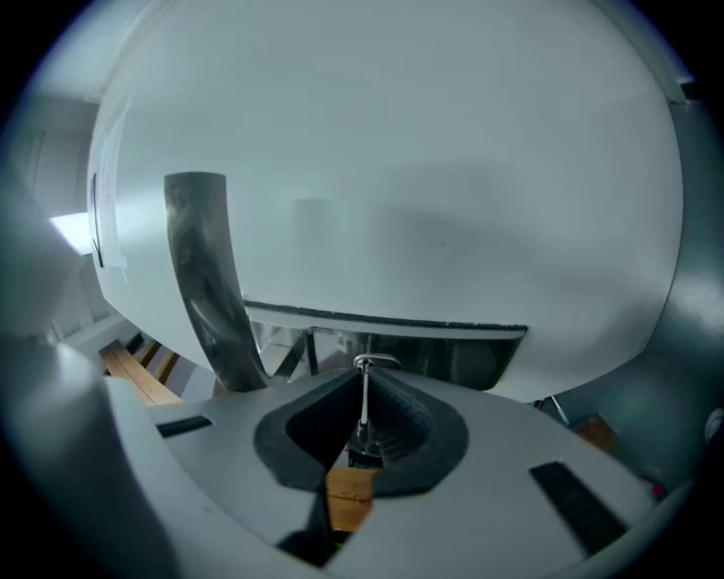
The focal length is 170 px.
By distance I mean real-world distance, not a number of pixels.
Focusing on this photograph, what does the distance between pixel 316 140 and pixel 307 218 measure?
1.98 inches

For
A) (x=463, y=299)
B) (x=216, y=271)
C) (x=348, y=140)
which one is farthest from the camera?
(x=463, y=299)

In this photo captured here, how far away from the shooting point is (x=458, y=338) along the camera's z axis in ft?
0.384

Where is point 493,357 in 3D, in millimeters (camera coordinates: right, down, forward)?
(113, 61, 122)

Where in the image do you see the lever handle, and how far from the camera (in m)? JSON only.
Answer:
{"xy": [209, 284], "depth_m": 0.074}

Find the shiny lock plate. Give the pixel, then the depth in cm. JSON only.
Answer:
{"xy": [390, 347], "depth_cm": 12.3}

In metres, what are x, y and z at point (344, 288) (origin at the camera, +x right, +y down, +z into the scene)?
(-0.013, 0.001, 0.116)

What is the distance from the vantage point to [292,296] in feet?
0.404

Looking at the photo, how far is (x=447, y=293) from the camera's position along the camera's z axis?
110 mm

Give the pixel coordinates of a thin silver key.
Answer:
[362,404]

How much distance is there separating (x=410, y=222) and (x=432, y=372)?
0.120 meters

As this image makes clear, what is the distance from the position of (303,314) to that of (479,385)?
0.174m

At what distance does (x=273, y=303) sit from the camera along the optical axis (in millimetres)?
127

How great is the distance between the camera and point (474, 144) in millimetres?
75

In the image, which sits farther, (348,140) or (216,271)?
(348,140)

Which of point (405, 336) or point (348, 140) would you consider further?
point (405, 336)

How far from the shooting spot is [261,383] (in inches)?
4.09

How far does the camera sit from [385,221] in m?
0.099

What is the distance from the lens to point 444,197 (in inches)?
3.53

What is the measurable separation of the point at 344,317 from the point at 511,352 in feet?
0.495
